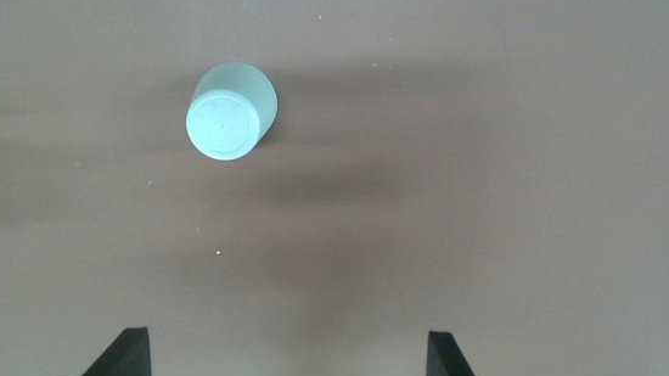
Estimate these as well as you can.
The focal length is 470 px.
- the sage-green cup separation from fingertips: 22 centimetres
